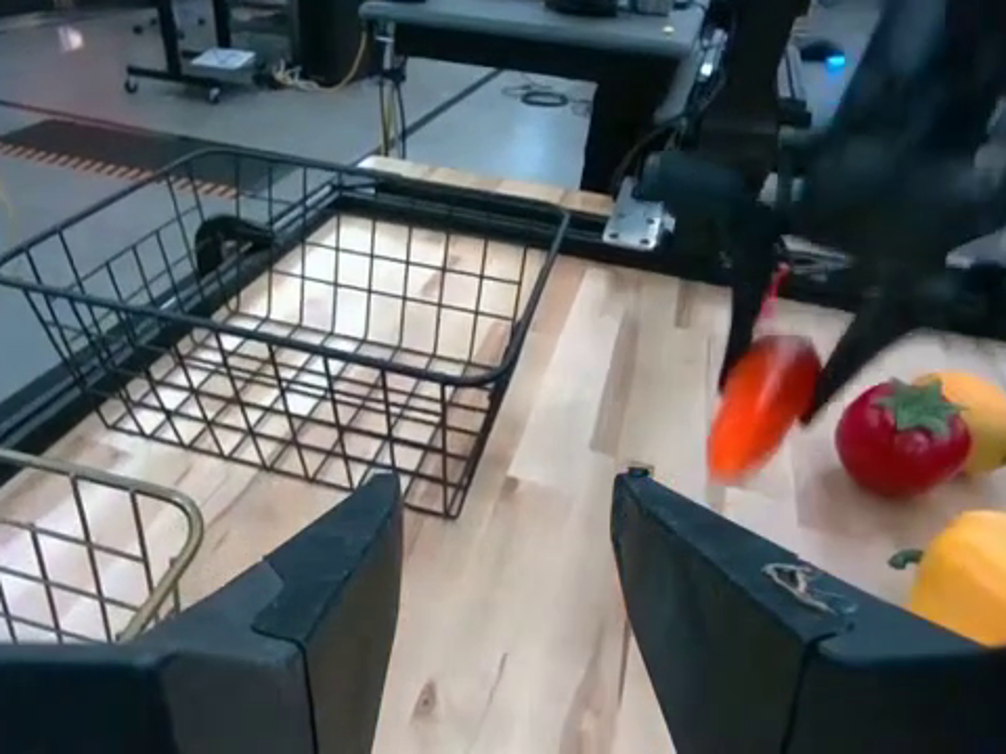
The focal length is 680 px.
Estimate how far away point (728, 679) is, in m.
0.071
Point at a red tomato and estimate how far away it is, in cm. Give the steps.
Location: (900, 438)
Edges: (875, 386), (927, 489)
Size in pixels = √((927 − 875)² + (489 − 386)²) = 115 px
True size ≈ 6.7 cm
Depth = focal length × true size ÷ size in pixels = 680 × 6.7 ÷ 115 = 39.6 cm
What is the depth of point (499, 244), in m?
0.689
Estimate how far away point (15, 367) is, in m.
1.911
